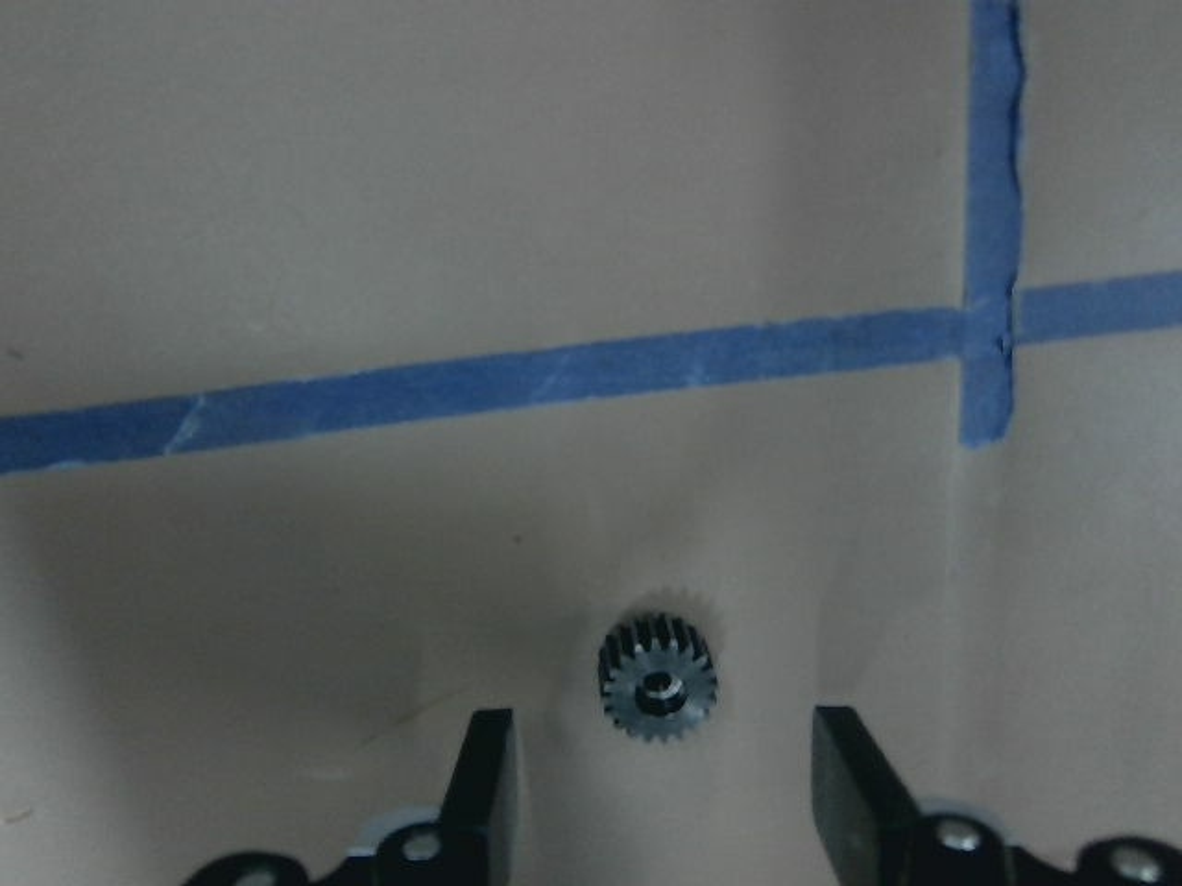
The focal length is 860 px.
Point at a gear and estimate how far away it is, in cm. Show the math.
Position in the image: (658, 683)
Opposite edges: (639, 619), (673, 736)
Apparent size = sqrt((673 - 639)**2 + (736 - 619)**2) = 122 px
Real size ~ 2.2 cm
Distance from the camera = focal length * real size / apparent size = 860 * 2.2 / 122 = 15.5 cm
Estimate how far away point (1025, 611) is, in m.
0.17
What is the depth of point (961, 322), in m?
0.15
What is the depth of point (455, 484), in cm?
15.2
